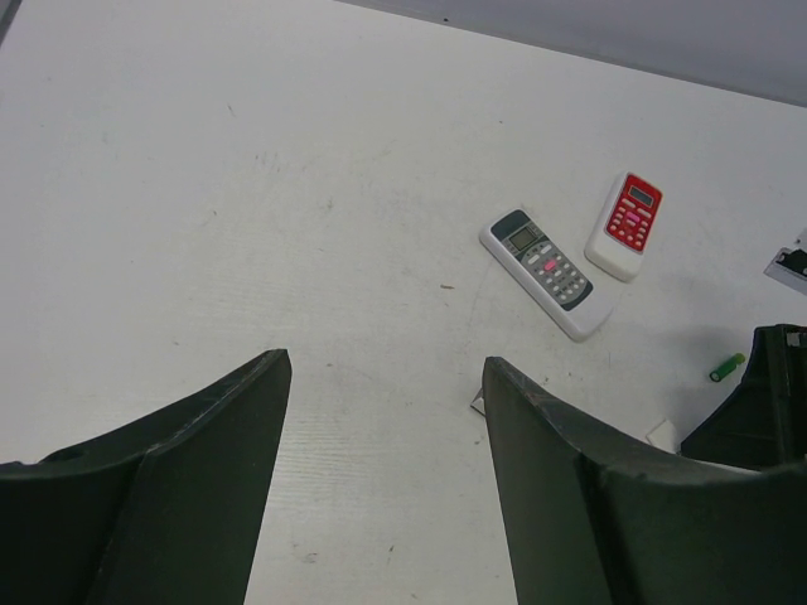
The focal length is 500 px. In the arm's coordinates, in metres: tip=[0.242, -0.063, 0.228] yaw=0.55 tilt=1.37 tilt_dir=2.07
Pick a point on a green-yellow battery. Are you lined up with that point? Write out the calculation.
Green-yellow battery: pixel (735, 359)
Where the gripper would land if lowered straight down: (314, 475)
Offset right in the picture: about 0.378 m
Offset up in the picture: about 0.120 m
Picture right, in the arm's axes = (cos(yaw), sin(yaw)) = (cos(0.55), sin(0.55)) = (0.853, 0.523)
Picture up, in the arm's axes = (-sin(yaw), cos(yaw)) = (-0.523, 0.853)
Move = offset right * picture right + offset up * picture up = 0.378 * (0.853, 0.523) + 0.120 * (-0.523, 0.853) = (0.260, 0.300) m
New position = tip + move = (0.242, -0.063) + (0.260, 0.300) = (0.502, 0.237) m
Distance to move = sqrt(0.260^2 + 0.300^2) = 0.397 m
Lined up (within 0.02 m)? 0.397 >= 0.02, so no
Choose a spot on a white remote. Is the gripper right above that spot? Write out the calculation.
White remote: pixel (564, 293)
Where the gripper would land if lowered straight down: (314, 475)
Offset right in the picture: about 0.200 m
Offset up in the picture: about 0.160 m
Picture right, in the arm's axes = (cos(yaw), sin(yaw)) = (cos(0.55), sin(0.55)) = (0.853, 0.523)
Picture up, in the arm's axes = (-sin(yaw), cos(yaw)) = (-0.523, 0.853)
Move = offset right * picture right + offset up * picture up = 0.200 * (0.853, 0.523) + 0.160 * (-0.523, 0.853) = (0.087, 0.241) m
New position = tip + move = (0.242, -0.063) + (0.087, 0.241) = (0.329, 0.178) m
Distance to move = sqrt(0.087^2 + 0.241^2) = 0.256 m
Lined up (within 0.02 m)? 0.256 >= 0.02, so no
